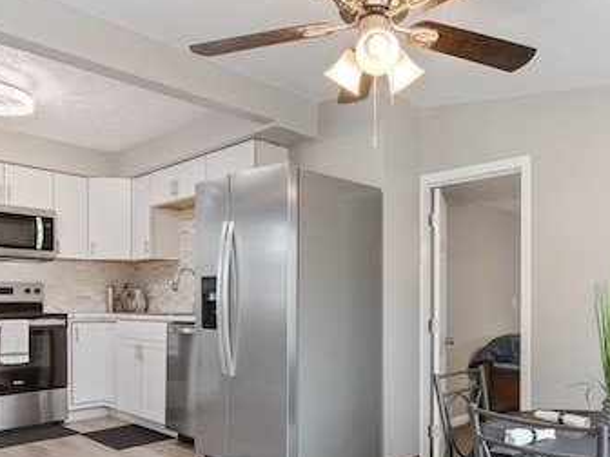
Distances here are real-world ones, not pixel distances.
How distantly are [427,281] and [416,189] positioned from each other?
2.08 feet

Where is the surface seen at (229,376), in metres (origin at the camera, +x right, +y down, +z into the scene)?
(-0.44, 0.88, 3.15)

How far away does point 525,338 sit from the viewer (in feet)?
9.95

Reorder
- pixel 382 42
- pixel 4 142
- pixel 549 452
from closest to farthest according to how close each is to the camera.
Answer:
1. pixel 549 452
2. pixel 382 42
3. pixel 4 142

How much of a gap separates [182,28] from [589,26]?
1841mm

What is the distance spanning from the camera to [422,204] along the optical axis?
368cm

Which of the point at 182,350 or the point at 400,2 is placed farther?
the point at 182,350

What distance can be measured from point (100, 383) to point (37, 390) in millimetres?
512

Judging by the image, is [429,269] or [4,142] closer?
[429,269]

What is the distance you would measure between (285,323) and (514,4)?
1834 millimetres

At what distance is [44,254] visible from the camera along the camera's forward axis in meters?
4.92

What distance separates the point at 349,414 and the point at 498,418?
1553 millimetres

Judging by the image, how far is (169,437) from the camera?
13.6 ft

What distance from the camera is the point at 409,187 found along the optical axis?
3.63 meters

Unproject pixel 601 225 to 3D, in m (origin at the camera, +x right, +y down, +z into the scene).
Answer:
(1.61, -0.01, 2.85)

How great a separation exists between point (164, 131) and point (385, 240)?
2.24 metres

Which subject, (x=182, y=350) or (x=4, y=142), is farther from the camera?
(x=4, y=142)

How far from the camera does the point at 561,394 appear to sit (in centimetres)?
285

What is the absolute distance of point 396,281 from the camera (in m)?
3.49

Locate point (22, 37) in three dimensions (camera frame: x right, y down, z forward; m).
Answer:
(-1.15, -0.77, 2.40)

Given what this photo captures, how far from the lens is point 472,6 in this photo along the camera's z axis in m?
2.36

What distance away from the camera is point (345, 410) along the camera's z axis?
309 centimetres

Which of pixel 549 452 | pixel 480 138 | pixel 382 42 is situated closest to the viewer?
pixel 549 452
